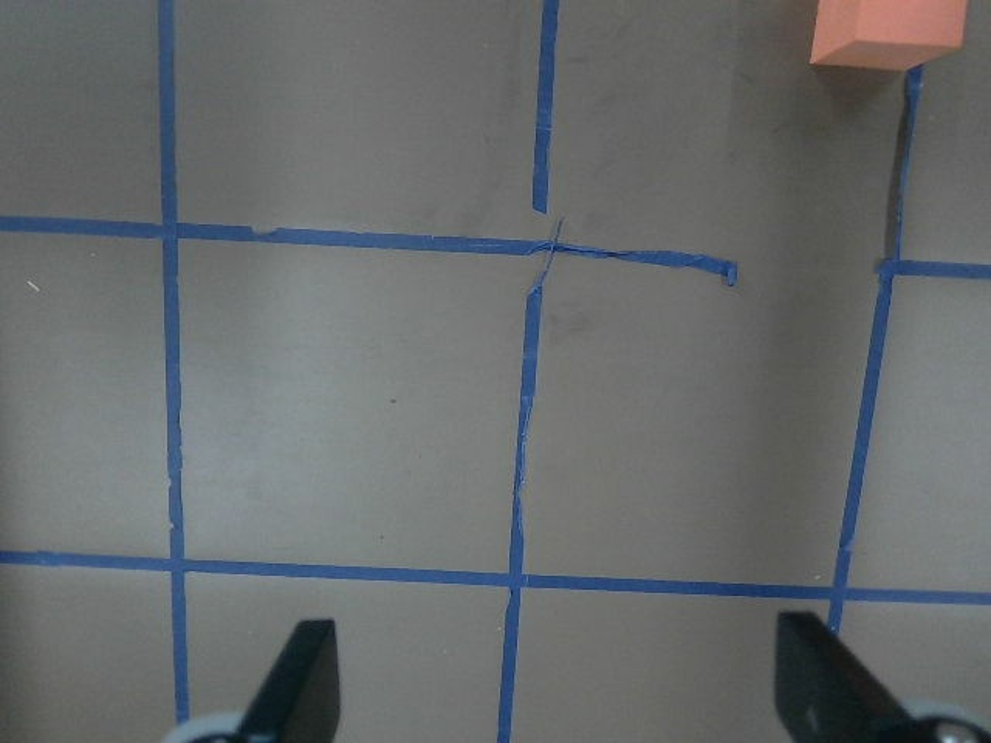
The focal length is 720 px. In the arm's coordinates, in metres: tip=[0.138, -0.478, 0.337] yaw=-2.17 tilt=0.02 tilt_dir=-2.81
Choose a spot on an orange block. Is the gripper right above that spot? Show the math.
Orange block: pixel (883, 34)
Where the gripper would land: (512, 401)
Gap right in the picture ≈ 0.212 m
Gap up in the picture ≈ 0.214 m
Picture right, in the arm's axes = (cos(yaw), sin(yaw)) = (cos(-2.17), sin(-2.17)) = (-0.564, -0.826)
Picture up, in the arm's axes = (-sin(yaw), cos(yaw)) = (0.826, -0.564)
Move = gap right × picture right + gap up × picture up = 0.212 × (-0.564, -0.826) + 0.214 × (0.826, -0.564) = (0.057, -0.296) m
New position = tip + move = (0.138, -0.478) + (0.057, -0.296) = (0.195, -0.774) m
Length of the move = √(0.057² + (-0.296)²) = 0.301 m
Lined up (within 0.02 m)? 0.301 ≥ 0.02, so no
